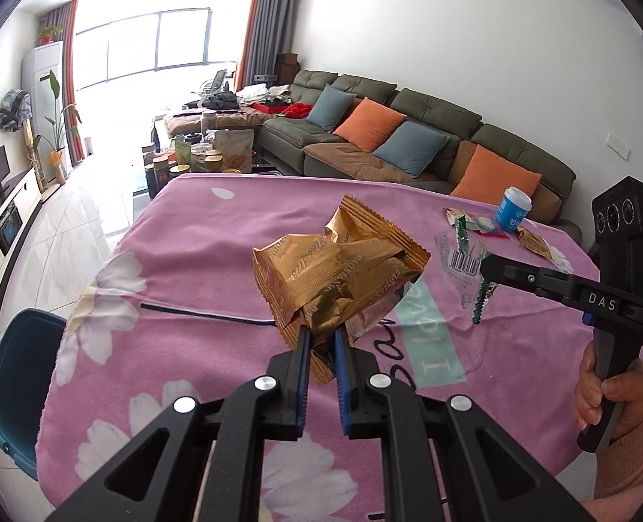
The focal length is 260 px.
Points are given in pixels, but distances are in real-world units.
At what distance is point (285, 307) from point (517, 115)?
72.49 inches

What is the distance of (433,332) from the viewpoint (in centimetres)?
20.9

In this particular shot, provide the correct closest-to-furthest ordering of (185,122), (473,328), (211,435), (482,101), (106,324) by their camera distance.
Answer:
(211,435) → (106,324) → (473,328) → (482,101) → (185,122)

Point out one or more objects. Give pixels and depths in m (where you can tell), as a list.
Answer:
- blue bin [13,390]
- pink tablecloth [198,253]: 0.225 m
- sofa [433,114]: 1.441 m
- crumpled gold wrapper [335,270]: 0.124 m
- blue cup [514,210]: 0.373 m

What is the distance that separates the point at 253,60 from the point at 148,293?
143.71 inches

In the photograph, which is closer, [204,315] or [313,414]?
[313,414]

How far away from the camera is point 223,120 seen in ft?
6.160

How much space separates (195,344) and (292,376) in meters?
0.112

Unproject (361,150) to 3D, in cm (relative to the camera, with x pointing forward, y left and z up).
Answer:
(165.4, -26.9, 74.1)

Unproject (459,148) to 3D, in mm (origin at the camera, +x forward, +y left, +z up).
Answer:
(1320, -827, 677)

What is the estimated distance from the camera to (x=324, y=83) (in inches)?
83.66

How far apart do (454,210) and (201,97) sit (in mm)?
3295

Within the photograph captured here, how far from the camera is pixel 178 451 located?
4.5 centimetres

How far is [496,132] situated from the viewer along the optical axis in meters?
1.193

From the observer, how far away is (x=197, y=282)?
0.207m

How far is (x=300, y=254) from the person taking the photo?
0.436 ft

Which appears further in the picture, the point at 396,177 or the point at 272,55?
the point at 272,55

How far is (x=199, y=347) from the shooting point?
6.38 inches
